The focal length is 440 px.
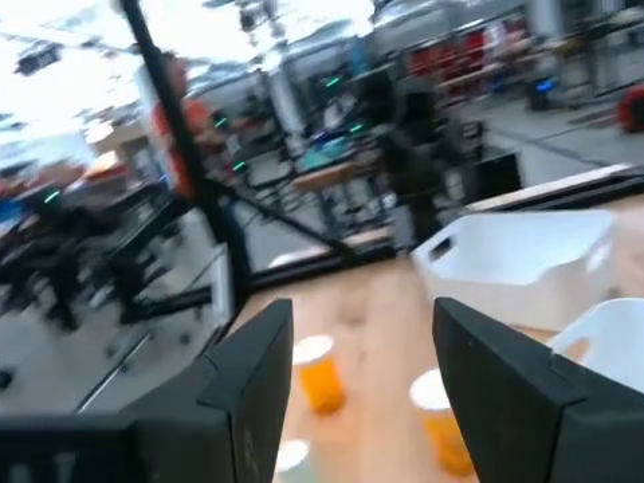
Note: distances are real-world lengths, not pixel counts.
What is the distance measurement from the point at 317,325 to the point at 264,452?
0.560m

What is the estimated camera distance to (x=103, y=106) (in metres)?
4.221

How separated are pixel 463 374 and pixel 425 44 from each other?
4.959 metres

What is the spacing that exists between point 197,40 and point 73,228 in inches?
152.06

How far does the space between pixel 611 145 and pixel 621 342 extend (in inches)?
155.13

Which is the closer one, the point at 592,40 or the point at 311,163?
the point at 311,163

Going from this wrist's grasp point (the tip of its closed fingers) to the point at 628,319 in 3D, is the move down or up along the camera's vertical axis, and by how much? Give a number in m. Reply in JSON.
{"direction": "down", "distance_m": 0.040}

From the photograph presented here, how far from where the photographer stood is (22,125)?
3.802 m

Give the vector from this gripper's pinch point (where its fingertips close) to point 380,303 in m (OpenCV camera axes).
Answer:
(0.073, 0.072, 0.523)

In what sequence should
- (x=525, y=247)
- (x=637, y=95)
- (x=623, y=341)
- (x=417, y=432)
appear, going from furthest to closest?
1. (x=637, y=95)
2. (x=525, y=247)
3. (x=417, y=432)
4. (x=623, y=341)

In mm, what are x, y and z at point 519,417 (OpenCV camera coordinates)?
(31, 28, 68)

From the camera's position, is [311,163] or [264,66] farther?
[264,66]

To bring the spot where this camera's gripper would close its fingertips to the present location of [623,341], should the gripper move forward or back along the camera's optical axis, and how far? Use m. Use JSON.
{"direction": "forward", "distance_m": 0.211}

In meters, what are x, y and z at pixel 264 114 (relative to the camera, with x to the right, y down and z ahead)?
(-0.557, -1.243, 4.275)

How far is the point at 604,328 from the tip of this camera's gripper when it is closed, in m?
0.293

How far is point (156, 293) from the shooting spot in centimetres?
93.5

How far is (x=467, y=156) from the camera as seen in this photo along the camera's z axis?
0.546 meters

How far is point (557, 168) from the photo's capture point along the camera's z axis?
3249 mm

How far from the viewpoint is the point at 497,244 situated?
1.878 ft

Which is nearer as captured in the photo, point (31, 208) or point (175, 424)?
point (175, 424)

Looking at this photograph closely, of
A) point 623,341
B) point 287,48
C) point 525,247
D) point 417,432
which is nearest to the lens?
point 623,341

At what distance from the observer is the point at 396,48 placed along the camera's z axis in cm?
444.7

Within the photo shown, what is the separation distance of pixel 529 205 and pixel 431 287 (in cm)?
35.5

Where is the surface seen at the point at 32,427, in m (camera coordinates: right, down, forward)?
(-0.023, 0.015, 0.035)

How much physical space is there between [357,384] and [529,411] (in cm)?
42.1

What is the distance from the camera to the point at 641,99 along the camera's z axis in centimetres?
358.1

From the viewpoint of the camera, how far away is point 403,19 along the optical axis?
14.376 feet
